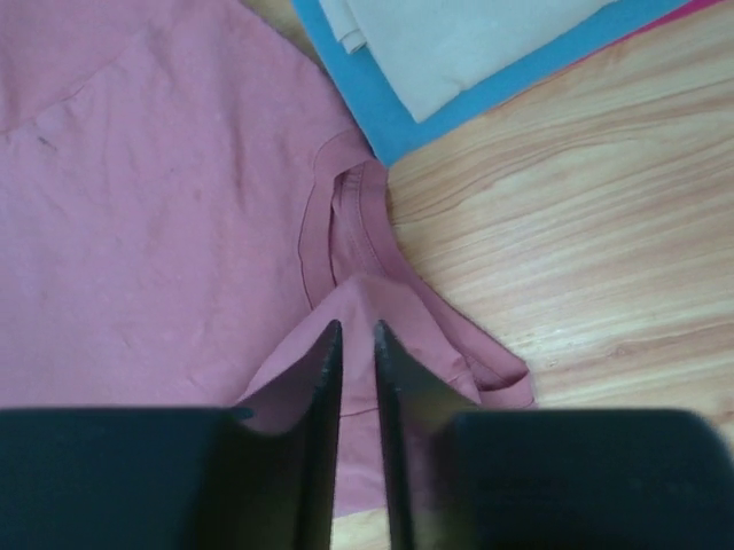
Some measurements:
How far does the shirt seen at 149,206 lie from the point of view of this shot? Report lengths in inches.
Approx. 11.9 in
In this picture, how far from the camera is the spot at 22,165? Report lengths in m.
Approx. 0.316 m
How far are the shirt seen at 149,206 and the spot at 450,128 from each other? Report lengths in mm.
Approx. 206 mm
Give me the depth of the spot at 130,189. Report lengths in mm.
Approx. 303 mm
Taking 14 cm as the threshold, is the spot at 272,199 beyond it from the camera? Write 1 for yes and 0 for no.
1
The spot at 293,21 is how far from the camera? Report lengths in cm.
Approx. 26.1 cm
